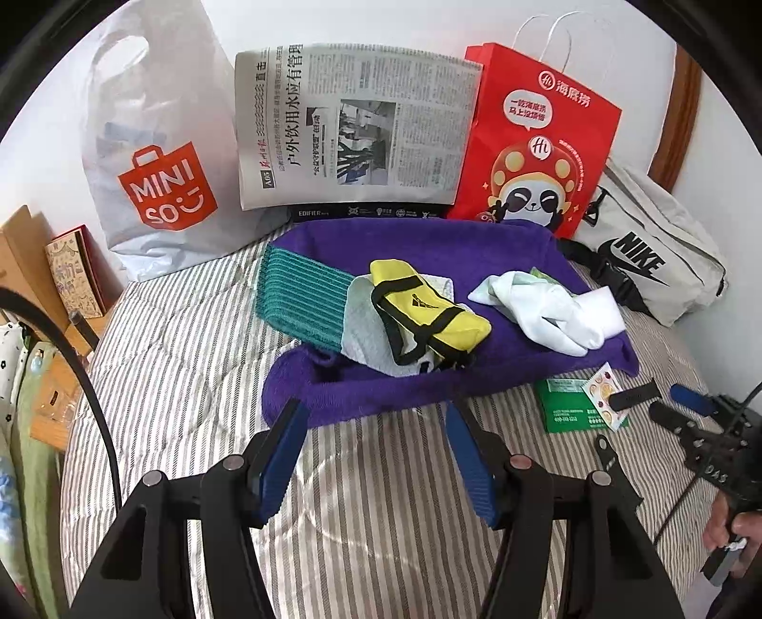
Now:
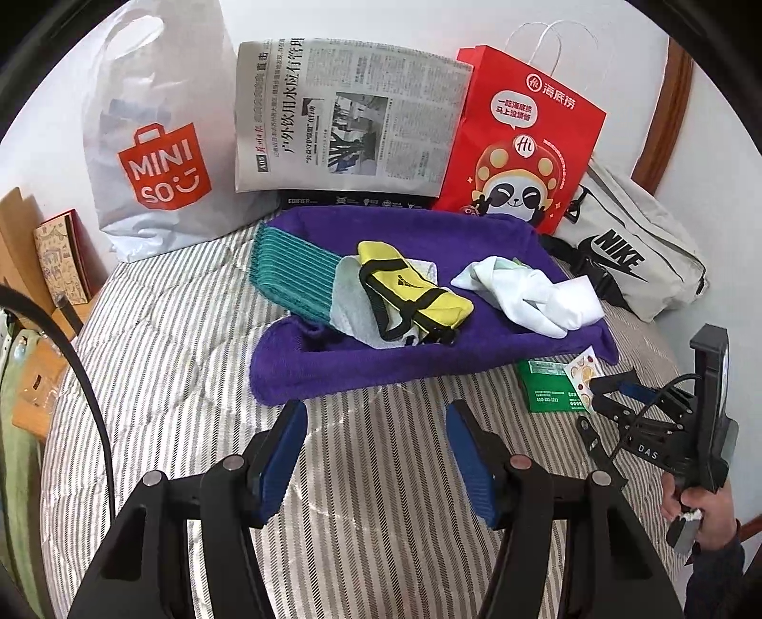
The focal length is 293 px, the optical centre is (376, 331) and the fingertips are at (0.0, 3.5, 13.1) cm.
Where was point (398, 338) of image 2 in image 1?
[413, 363]
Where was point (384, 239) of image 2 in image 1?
[397, 255]
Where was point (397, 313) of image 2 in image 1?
[411, 337]
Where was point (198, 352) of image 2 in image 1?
[210, 377]
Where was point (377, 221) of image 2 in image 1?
[390, 233]
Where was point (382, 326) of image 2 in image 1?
[396, 350]
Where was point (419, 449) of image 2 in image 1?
[434, 478]
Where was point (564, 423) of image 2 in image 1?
[582, 442]
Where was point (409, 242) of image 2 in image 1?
[424, 256]
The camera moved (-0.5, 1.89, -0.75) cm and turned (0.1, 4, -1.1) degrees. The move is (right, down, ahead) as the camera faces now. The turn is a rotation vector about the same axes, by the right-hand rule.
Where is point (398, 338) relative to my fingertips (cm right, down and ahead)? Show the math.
Match in image 1: (413, 363)
Lens distortion: small
Without the rotation = (413, 363) rotated by (-0.1, -4, 1.1) degrees = (392, 364)
Shift in y = 364 - 338 = 26 px
Pixels from centre = 364 - 331 = 33 px
Depth = (focal length * move down - pixels from centre * move ahead) / shift = (293 * 1.89 - 33 * (-0.75)) / 26 = (553.77 - (-24.75)) / 26 = 578.52 / 26 = 22.3 cm
Right of the camera = (x - centre x) * depth / focal length = (398 - 376) * 22.3 / 293 = 1.7 cm
Down from the camera = (y - centre y) * depth / focal length = (338 - 331) * 22.3 / 293 = 0.5 cm
From the fingertips = (right, down, depth) - fingertips = (1.7, 0.5, 22.3) - (0.0, 3.5, 13.1) = (1.7, -3.0, 9.2) cm
Would the fingertips close on that exact spot? no
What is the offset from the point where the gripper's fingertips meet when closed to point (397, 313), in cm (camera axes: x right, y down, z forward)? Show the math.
Match in image 1: (411, 337)
Lens distortion: small
Without the rotation = (411, 337) rotated by (-0.1, -4, 1.1) degrees = (390, 338)
Shift in y = 338 - 313 = 25 px
Pixels from centre = 338 - 331 = 7 px
Depth = (focal length * move down - pixels from centre * move ahead) / shift = (293 * 1.89 - 7 * (-0.75)) / 25 = (553.77 - (-5.25)) / 25 = 559.02 / 25 = 22.4 cm
Right of the camera = (x - centre x) * depth / focal length = (397 - 376) * 22.4 / 293 = 1.6 cm
Down from the camera = (y - centre y) * depth / focal length = (313 - 331) * 22.4 / 293 = -1.4 cm
From the fingertips = (right, down, depth) - fingertips = (1.6, -1.4, 22.4) - (0.0, 3.5, 13.1) = (1.6, -4.9, 9.3) cm
Would the fingertips close on that exact spot? no
